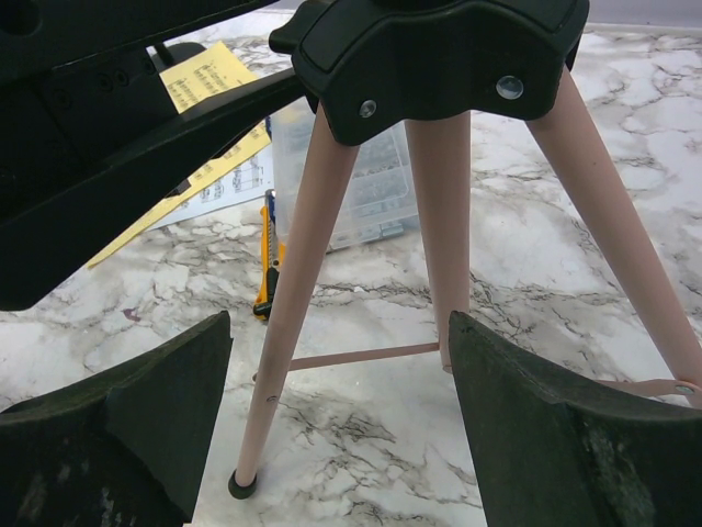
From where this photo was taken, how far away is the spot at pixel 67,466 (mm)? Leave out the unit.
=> 66
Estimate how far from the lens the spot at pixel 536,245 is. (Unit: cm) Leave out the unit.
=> 36.7
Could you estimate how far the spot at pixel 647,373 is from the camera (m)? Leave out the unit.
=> 0.299
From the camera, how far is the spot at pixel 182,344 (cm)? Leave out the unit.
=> 11.3
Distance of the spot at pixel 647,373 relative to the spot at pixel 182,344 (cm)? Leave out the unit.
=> 31.8
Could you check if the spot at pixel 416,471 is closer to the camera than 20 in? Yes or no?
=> Yes.
